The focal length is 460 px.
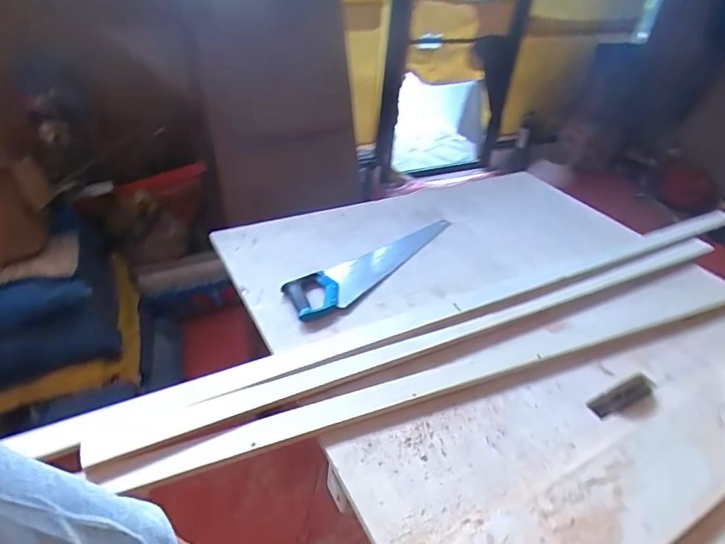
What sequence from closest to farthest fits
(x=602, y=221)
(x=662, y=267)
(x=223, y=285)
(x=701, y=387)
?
(x=701, y=387), (x=662, y=267), (x=602, y=221), (x=223, y=285)

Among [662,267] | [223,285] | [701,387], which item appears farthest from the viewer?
[223,285]

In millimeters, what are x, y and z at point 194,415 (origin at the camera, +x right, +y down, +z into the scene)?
(-292, 250, 800)

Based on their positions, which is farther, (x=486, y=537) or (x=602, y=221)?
(x=602, y=221)

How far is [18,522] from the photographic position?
18.8 cm

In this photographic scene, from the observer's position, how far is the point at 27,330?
1407 mm

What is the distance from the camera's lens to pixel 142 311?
178.2cm

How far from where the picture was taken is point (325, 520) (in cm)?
142.2

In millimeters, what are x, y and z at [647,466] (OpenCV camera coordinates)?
(473, 323, 761)

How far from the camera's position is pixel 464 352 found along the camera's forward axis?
0.951 m

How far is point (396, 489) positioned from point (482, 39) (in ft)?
8.286

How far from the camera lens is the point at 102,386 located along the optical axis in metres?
1.479

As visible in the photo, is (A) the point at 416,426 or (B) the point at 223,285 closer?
(A) the point at 416,426

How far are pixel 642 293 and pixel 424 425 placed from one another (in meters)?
0.706

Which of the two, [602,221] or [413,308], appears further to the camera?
[602,221]

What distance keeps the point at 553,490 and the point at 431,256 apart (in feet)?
2.121

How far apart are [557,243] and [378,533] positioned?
99.8 cm

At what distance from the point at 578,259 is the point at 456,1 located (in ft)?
5.180

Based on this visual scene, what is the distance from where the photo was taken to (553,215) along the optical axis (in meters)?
1.428

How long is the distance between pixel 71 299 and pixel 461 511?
4.148 ft

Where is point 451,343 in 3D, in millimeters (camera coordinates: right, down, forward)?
(187, 151, 965)

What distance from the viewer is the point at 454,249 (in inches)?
52.48

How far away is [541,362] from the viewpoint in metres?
0.940
